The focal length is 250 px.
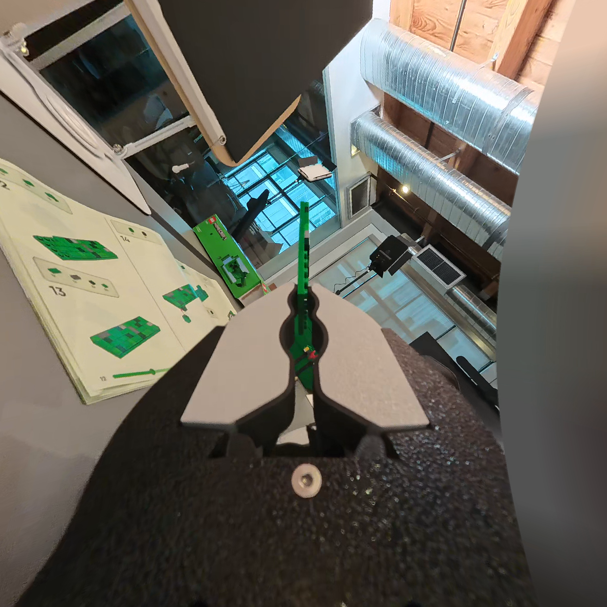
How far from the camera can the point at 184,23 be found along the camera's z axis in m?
0.307

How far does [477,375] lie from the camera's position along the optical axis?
260.0cm

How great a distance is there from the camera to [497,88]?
1.860 m

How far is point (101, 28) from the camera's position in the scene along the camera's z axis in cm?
242.4

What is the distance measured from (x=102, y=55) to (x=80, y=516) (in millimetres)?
4105

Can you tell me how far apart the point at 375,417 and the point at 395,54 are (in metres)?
3.280

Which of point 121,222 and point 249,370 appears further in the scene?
point 121,222

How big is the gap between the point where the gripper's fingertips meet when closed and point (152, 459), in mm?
104

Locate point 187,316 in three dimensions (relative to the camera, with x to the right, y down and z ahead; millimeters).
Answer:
(-115, 13, 252)

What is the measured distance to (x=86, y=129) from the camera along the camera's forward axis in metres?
0.341

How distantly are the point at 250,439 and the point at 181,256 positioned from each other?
42.8 cm

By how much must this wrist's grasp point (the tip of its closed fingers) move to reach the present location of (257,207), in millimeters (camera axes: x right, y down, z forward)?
(-230, -467, 1119)

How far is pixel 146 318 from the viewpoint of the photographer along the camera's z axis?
204mm

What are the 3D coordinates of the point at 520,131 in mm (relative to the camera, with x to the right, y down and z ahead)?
(1547, -1229, 1815)

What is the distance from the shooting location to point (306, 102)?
415.3 cm

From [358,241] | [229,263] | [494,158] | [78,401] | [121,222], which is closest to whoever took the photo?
[78,401]

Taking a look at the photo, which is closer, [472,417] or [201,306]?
[472,417]

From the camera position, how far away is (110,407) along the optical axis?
127 millimetres

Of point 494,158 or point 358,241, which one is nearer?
point 494,158

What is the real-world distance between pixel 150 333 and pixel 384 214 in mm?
5094

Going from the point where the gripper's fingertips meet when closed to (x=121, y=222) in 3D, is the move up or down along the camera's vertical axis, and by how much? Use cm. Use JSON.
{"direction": "up", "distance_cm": 7.3}

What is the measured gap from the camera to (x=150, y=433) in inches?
2.41

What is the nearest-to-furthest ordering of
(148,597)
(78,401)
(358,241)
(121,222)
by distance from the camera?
(148,597) < (78,401) < (121,222) < (358,241)

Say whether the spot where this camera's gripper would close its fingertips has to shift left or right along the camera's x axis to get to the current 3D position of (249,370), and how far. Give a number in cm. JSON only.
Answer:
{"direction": "left", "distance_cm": 1.7}

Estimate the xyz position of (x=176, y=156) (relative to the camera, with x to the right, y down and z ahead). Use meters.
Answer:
(-1.562, -1.811, 3.127)

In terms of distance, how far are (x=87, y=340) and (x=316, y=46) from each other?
0.610 m
